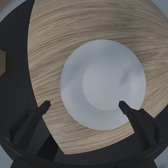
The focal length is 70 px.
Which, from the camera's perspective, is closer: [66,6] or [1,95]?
[66,6]

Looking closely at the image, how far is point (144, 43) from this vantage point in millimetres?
145

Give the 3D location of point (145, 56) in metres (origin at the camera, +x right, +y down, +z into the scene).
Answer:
(0.170, -0.076, 0.144)

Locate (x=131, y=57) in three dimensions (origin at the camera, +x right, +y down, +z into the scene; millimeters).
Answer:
(100, -57, 129)

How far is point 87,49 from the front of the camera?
0.128 m

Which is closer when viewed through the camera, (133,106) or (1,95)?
(133,106)

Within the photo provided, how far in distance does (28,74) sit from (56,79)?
3.667 ft

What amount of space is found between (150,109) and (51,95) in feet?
0.851

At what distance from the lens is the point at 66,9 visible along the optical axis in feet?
0.474

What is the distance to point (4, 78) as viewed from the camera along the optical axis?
90.3cm

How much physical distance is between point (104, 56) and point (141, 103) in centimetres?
13.0

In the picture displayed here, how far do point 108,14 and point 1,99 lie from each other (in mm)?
2134

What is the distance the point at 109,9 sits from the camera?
0.146 m

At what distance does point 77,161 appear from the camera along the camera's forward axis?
0.892m

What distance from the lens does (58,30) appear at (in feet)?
0.469

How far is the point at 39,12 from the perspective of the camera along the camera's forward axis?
14.4 centimetres
